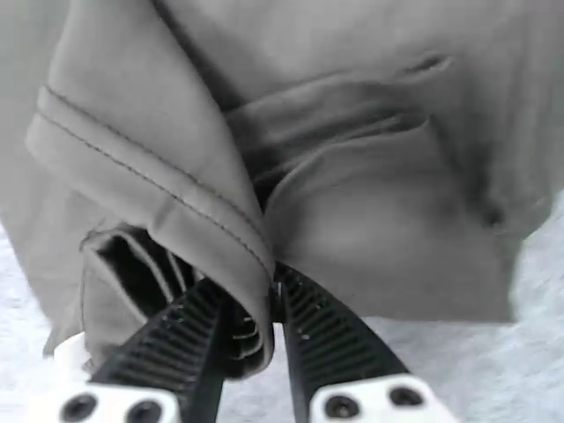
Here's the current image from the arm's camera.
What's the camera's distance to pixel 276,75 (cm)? 13.9 centimeters
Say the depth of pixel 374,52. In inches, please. 5.2 inches
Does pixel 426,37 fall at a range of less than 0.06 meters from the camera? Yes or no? no
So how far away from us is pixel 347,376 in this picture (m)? 0.080 meters
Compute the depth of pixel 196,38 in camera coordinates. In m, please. 0.136 meters
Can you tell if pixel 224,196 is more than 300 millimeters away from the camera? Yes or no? no
